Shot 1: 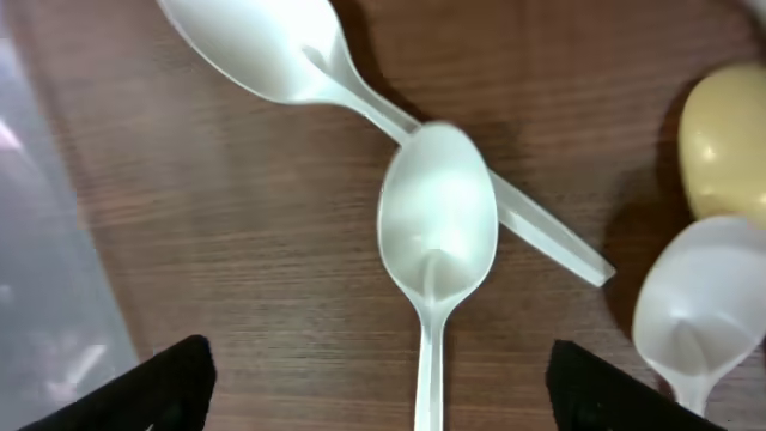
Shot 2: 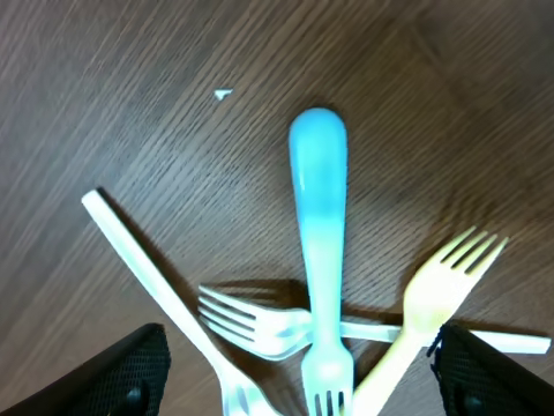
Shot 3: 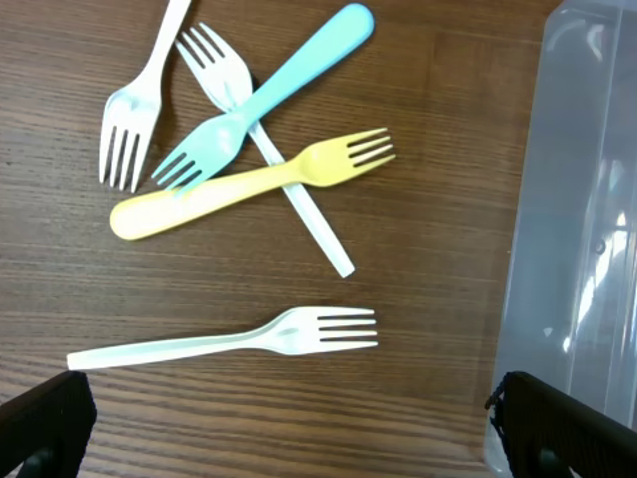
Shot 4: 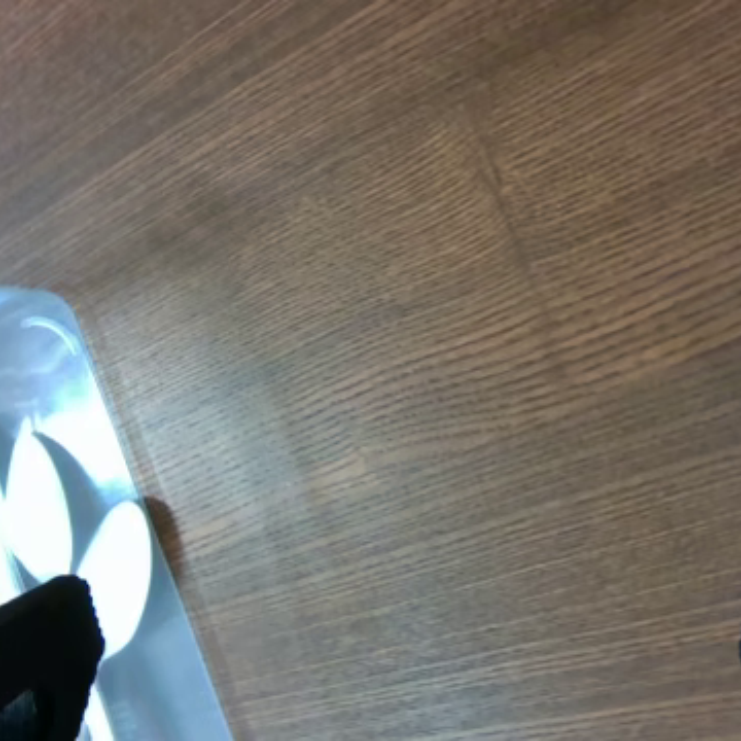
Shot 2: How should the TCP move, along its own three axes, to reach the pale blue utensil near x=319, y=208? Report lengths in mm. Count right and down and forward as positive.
(+6, -7, +62)

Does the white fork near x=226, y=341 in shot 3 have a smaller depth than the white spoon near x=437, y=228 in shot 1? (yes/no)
no

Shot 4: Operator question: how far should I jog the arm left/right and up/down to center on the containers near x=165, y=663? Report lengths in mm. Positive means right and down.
(-100, +143)

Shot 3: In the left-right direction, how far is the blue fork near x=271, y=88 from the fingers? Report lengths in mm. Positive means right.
-15

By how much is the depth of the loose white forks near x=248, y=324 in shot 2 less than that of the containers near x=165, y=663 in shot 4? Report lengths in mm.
93

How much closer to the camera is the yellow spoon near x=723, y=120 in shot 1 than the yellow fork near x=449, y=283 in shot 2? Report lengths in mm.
56

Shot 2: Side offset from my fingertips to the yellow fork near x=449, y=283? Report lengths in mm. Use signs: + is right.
+63

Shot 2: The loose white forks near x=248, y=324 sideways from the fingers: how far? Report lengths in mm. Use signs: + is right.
-25

